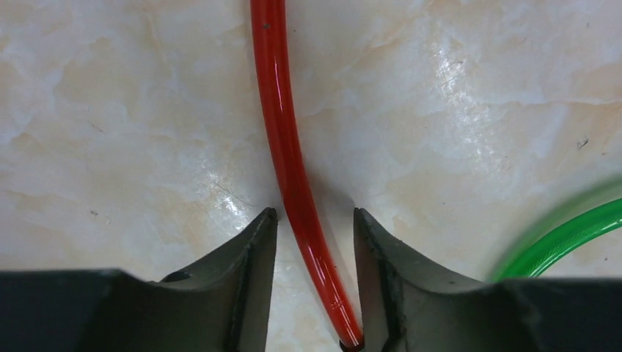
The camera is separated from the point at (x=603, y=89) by 13 cm.
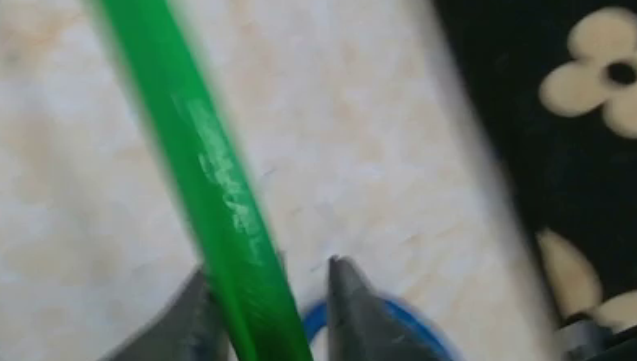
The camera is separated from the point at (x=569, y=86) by 56 cm.
